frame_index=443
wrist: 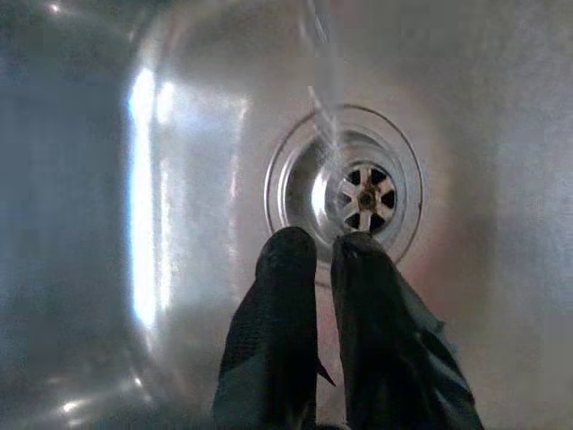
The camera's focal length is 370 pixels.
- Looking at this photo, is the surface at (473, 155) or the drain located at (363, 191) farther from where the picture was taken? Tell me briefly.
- The drain located at (363, 191) is further away.
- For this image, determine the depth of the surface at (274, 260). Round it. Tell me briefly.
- That's 8 cm.
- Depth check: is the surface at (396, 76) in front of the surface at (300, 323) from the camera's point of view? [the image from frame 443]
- no
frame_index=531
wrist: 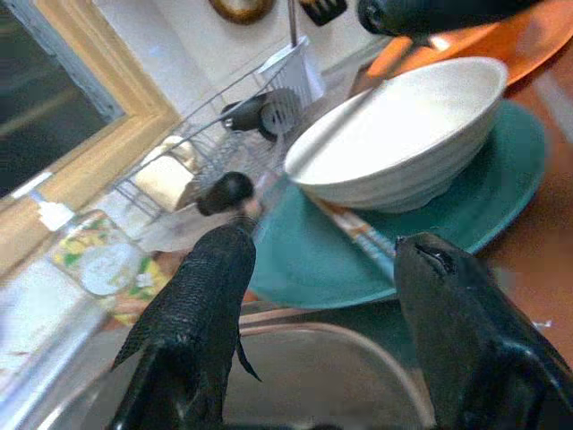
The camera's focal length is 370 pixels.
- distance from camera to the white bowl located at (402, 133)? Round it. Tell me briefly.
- Around 32 cm.
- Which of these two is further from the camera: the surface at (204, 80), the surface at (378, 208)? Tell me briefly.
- The surface at (204, 80) is the farther one.
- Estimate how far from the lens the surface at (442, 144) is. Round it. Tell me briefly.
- Close to 20 cm.
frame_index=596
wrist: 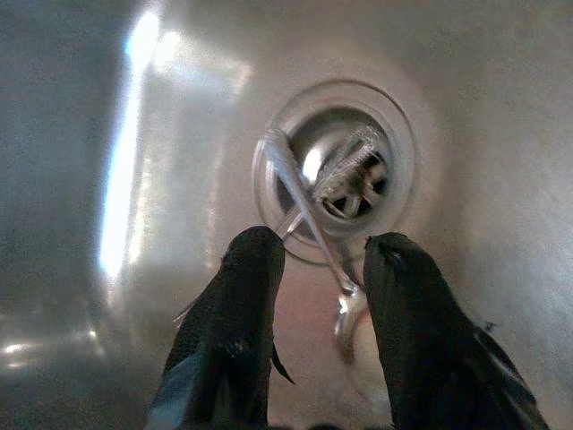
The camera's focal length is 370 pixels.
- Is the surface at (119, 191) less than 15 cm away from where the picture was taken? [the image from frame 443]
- no
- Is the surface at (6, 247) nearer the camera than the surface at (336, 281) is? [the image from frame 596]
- no
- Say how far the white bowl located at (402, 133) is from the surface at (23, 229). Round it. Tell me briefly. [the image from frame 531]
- Roughly 47 cm in a straight line.
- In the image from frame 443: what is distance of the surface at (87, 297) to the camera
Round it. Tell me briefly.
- I'd estimate 27 cm.
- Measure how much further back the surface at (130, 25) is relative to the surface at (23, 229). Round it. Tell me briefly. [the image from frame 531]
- Something like 24 cm.
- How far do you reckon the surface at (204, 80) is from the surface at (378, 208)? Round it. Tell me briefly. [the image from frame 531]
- Roughly 71 cm.
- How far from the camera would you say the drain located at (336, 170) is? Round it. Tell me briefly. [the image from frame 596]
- It's about 21 cm away.
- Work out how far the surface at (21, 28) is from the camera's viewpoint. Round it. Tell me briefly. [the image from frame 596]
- It's about 22 cm away.
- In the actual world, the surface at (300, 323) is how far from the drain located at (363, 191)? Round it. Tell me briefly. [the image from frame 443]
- Somewhere around 17 cm.
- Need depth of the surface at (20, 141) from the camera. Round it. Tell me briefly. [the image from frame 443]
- Its depth is about 24 cm.
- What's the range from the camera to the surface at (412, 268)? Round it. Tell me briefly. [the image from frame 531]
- It's roughly 9 cm from the lens.
